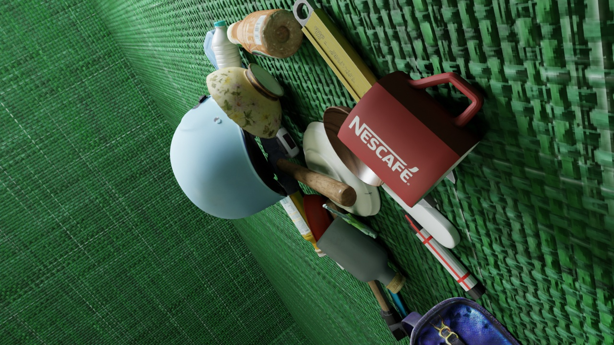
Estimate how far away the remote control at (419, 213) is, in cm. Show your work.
Opposite edges: (385, 184), (453, 248)
Real span across the line of sight ≈ 12.0 cm
Span in pixels = √((453 - 385)² + (248 - 184)²) = 93 px
Focal length ≈ 440 px
Distance = focal length · real span / span in pixels = 440 · 12.0 / 93 = 56.8 cm
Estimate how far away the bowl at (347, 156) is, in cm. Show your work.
Opposite edges: (332, 106), (367, 184)
Real span across the line of sight ≈ 10.9 cm
Span in pixels = √((367 - 332)² + (184 - 106)²) = 85 px
Distance = focal length · real span / span in pixels = 440 · 10.9 / 85 = 56.4 cm
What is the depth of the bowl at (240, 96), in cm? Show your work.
Opposite edges: (209, 93), (283, 93)
Real span across the line of sight ≈ 12.1 cm
Span in pixels = 283 - 209 = 74 px
Distance = focal length · real span / span in pixels = 440 · 12.1 / 74 = 71.9 cm
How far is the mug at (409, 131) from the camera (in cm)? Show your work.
Opposite edges: (463, 78), (373, 172)
Real span across the line of sight ≈ 11.9 cm
Span in pixels = √((463 - 373)² + (172 - 78)²) = 130 px
Distance = focal length · real span / span in pixels = 440 · 11.9 / 130 = 40.3 cm
